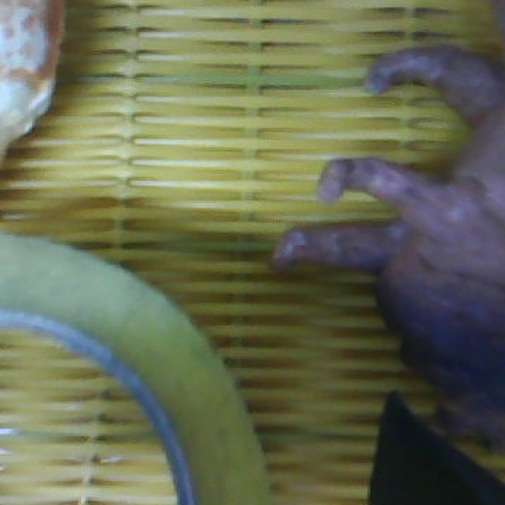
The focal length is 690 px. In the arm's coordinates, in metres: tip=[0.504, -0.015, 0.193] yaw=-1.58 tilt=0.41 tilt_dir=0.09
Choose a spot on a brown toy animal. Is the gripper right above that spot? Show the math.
Brown toy animal: pixel (470, 260)
Spot straight below the gripper: (185, 459)
Error right in the image: about 0.062 m
Error up in the image: about 0.038 m
Image right, in the arm's axes = (cos(yaw), sin(yaw)) = (cos(-1.58), sin(-1.58)) = (-0.009, -1.000)
Image up, in the arm's axes = (-sin(yaw), cos(yaw)) = (1.000, -0.009)
Move = error right * image right + error up * image up = 0.062 * (-0.009, -1.000) + 0.038 * (1.000, -0.009) = (0.037, -0.062) m
New position = tip + move = (0.504, -0.015) + (0.037, -0.062) = (0.541, -0.077) m
Length of the move = sqrt(0.037^2 + (-0.062)^2) = 0.072 m
Lined up (within 0.02 m)? 0.072 >= 0.02, so no
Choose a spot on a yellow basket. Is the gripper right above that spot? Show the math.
Yellow basket: pixel (208, 87)
Spot straight below the gripper: (185, 459)
Error right in the image: about 0.007 m
Error up in the image: about 0.087 m
Image right, in the arm's axes = (cos(yaw), sin(yaw)) = (cos(-1.58), sin(-1.58)) = (-0.009, -1.000)
Image up, in the arm's axes = (-sin(yaw), cos(yaw)) = (1.000, -0.009)
Move = error right * image right + error up * image up = 0.007 * (-0.009, -1.000) + 0.087 * (1.000, -0.009) = (0.087, -0.008) m
New position = tip + move = (0.504, -0.015) + (0.087, -0.008) = (0.591, -0.023) m
Length of the move = sqrt(0.087^2 + (-0.008)^2) = 0.087 m
Lined up (within 0.02 m)? 0.087 >= 0.02, so no
